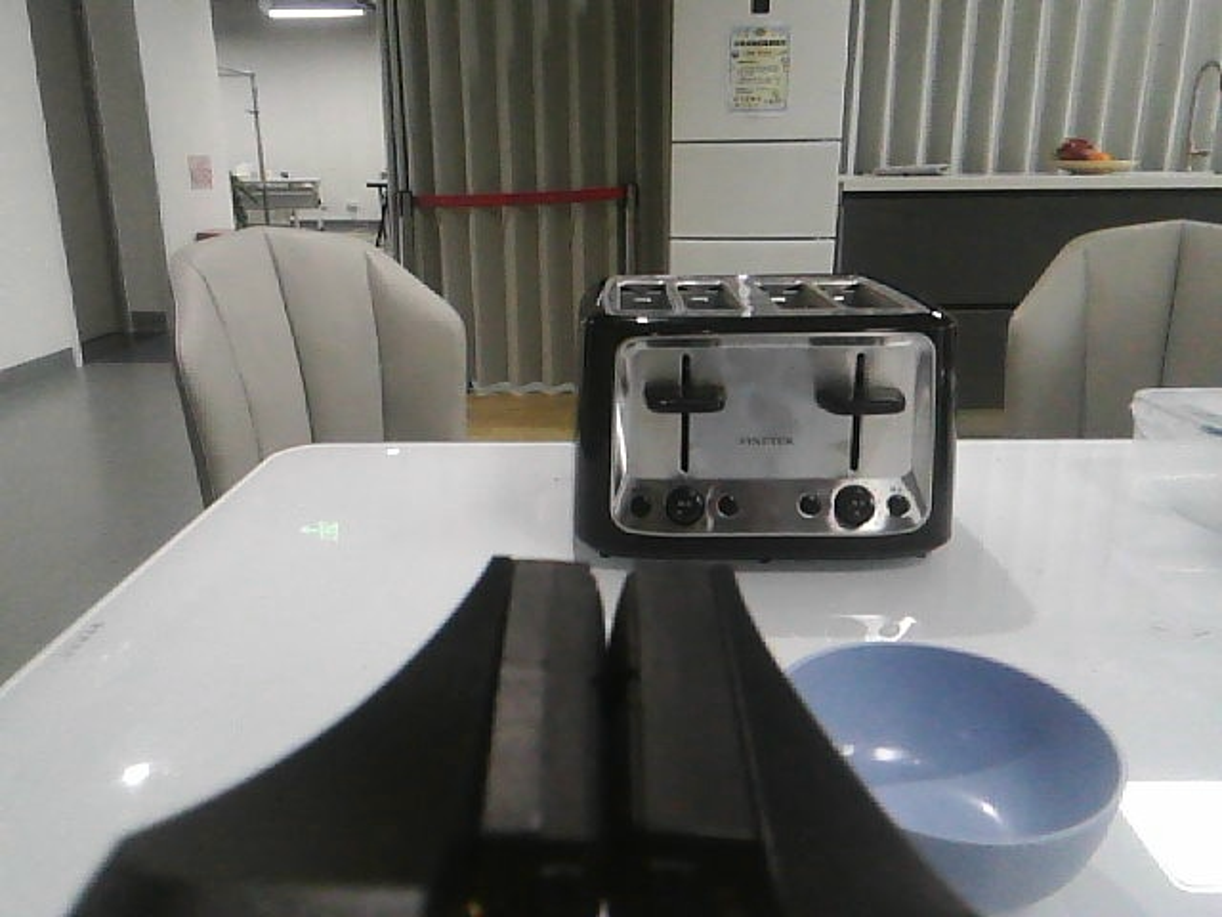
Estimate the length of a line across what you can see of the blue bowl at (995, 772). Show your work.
Real size ≈ 12.7 cm
Opposite edges: (889, 644), (1077, 870)
Size in pixels = sqrt((1077 - 889)^2 + (870 - 644)^2) = 294 px
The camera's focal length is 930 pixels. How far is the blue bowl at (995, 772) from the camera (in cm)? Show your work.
Distance from the camera = focal length * real size / size in pixels = 930 * 12.7 / 294 = 40.2 cm
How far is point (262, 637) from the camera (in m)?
0.559
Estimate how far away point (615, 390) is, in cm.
62.4
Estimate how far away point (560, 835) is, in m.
0.073
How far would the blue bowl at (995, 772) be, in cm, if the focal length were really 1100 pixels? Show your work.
Distance from the camera = focal length * real size / size in pixels = 1100 * 12.7 / 294 = 47.5 cm
